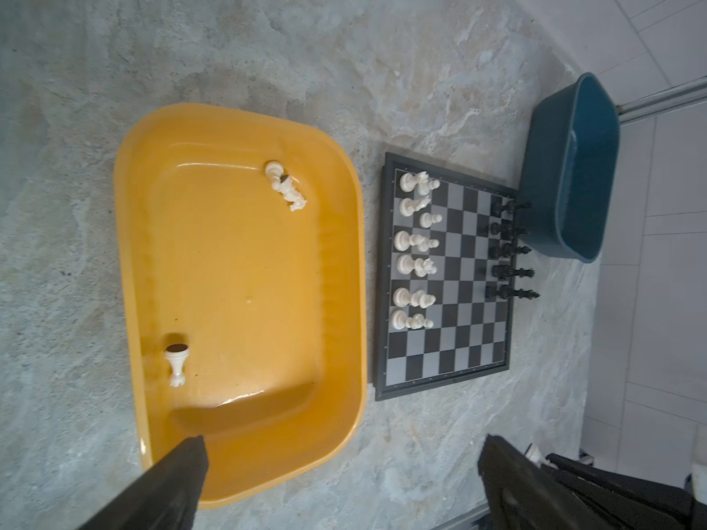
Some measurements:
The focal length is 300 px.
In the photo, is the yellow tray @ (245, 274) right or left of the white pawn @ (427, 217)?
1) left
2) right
1

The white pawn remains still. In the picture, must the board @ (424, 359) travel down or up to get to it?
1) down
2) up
2

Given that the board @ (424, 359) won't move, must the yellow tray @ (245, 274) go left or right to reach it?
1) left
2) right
2

